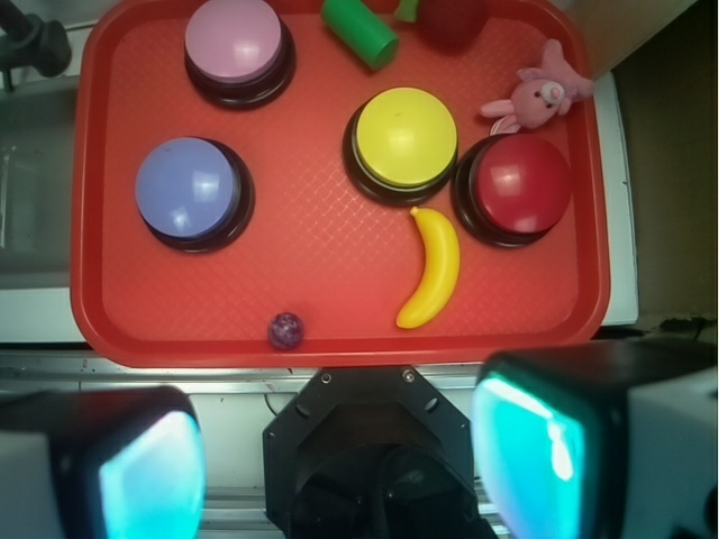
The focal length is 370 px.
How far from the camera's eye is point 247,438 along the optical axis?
27.3 centimetres

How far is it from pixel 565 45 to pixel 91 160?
1.277 ft

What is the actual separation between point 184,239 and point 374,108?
0.158m

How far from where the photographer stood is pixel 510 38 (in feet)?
0.966

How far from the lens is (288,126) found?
28.6cm

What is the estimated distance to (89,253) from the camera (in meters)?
0.266

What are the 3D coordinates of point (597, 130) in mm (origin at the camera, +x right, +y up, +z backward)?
(201, 113, -277)

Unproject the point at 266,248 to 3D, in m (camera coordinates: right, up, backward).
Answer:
(-0.056, 0.020, -0.279)

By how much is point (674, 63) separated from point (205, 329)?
0.396 meters

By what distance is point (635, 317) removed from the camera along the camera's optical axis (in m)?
0.285

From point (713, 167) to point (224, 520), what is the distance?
0.426 metres

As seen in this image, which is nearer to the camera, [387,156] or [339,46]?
[387,156]

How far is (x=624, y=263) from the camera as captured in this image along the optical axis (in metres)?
0.286

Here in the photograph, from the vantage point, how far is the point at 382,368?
10.41 inches

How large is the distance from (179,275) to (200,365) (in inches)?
2.74

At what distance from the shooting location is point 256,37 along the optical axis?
0.256 metres

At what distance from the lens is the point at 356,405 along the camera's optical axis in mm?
256

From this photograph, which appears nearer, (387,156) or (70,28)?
(387,156)

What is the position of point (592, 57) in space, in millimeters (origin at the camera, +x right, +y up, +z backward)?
(199, 173, -273)

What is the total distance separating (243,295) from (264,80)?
160mm
